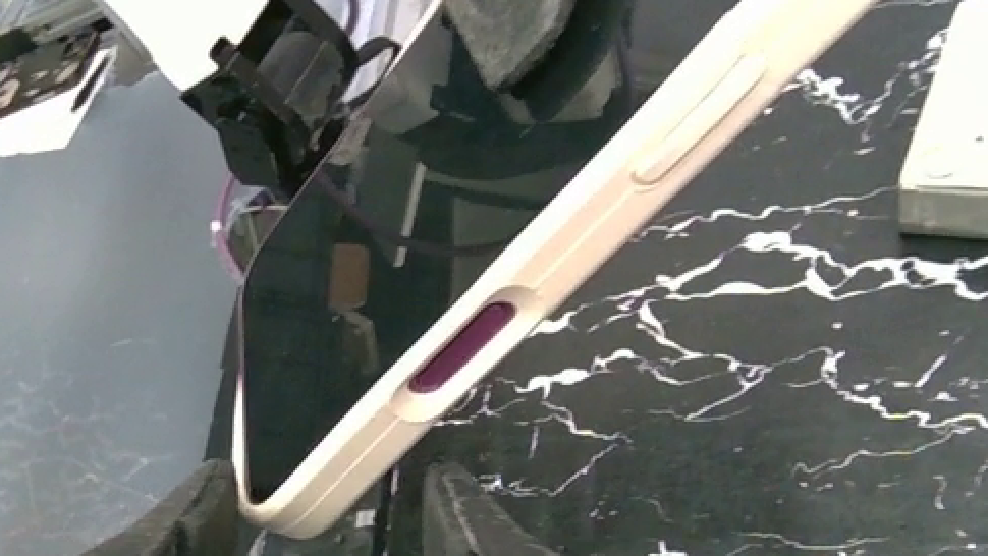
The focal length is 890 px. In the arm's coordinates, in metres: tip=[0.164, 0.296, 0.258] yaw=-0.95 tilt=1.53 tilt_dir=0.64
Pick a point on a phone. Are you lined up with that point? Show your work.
Phone: pixel (471, 202)
Where the gripper would land, going straight down: (327, 480)
Error right in the image ≈ 0.040 m
Error up in the image ≈ 0.017 m
Image right, in the arm's axes = (cos(yaw), sin(yaw)) = (cos(-0.95), sin(-0.95)) = (0.582, -0.813)
Image up, in the arm's axes = (-sin(yaw), cos(yaw)) = (0.813, 0.582)
Move = error right × image right + error up × image up = 0.040 × (0.582, -0.813) + 0.017 × (0.813, 0.582) = (0.037, -0.023) m
Goal = tip + move = (0.164, 0.296) + (0.037, -0.023) = (0.201, 0.273) m
Length of the move = √(0.037² + (-0.023)²) = 0.044 m
Lined up (within 0.02 m)? 0.044 ≥ 0.02, so no
